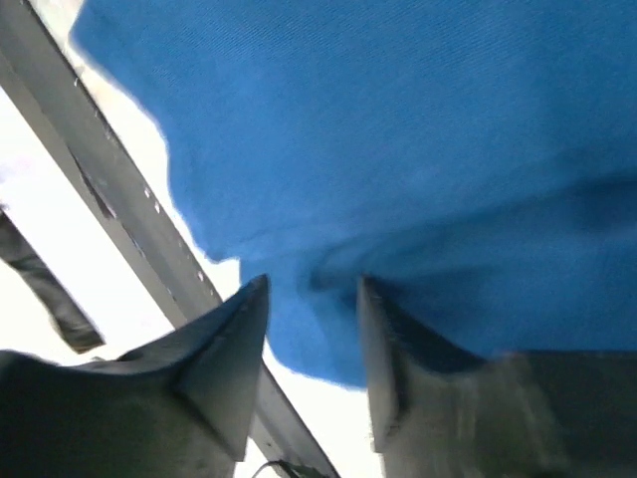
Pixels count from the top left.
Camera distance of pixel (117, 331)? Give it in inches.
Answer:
Roughly 22.9 inches.
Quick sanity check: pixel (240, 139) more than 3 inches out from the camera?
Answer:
Yes.
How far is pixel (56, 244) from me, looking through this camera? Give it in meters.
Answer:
Roughly 0.518 meters.
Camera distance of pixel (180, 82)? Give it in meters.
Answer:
Roughly 0.153 meters.
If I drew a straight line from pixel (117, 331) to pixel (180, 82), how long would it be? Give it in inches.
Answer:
Roughly 21.2 inches.
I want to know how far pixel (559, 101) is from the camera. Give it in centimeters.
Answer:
Roughly 8.0 centimeters.
